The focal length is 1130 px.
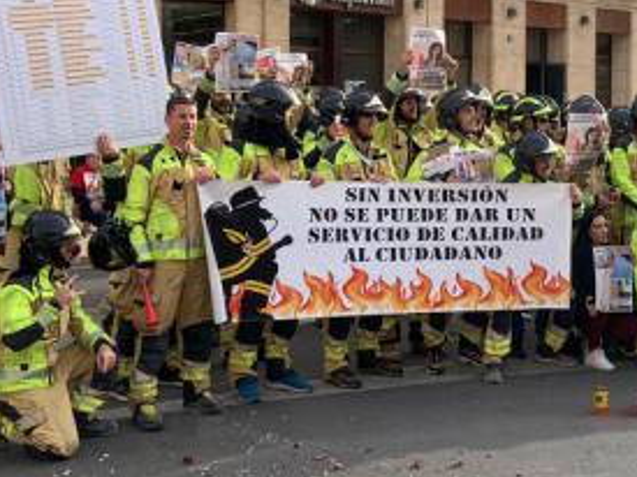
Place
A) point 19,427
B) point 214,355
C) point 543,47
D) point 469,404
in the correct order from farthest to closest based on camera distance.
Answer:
1. point 543,47
2. point 214,355
3. point 469,404
4. point 19,427

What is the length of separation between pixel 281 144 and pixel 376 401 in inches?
69.7

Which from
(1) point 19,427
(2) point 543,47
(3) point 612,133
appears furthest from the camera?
(2) point 543,47

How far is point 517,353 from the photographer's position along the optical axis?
8642 mm

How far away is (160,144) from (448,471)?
2.72m

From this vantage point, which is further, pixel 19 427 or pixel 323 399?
pixel 323 399

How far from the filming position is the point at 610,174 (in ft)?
28.5

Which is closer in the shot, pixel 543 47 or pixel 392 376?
pixel 392 376

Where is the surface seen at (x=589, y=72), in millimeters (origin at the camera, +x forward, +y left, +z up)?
(26362, -6466, 3946)

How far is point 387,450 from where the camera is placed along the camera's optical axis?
6.15 m

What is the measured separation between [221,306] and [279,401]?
0.74 meters

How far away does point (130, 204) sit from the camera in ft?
22.8

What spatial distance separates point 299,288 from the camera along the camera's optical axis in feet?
24.0

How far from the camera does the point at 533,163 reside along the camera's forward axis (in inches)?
316

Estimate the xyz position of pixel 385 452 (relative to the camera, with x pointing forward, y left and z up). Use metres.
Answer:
(6.11, -0.36, -1.13)

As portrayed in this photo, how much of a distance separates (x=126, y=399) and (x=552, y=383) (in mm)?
2804

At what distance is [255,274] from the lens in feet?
23.4

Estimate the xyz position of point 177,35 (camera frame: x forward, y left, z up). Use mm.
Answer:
(19838, 2447, 3537)

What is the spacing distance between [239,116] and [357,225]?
107 centimetres

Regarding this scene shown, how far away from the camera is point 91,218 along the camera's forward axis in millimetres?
8172

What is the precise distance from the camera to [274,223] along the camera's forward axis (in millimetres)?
7244

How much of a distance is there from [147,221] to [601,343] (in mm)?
3485

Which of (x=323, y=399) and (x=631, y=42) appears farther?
(x=631, y=42)
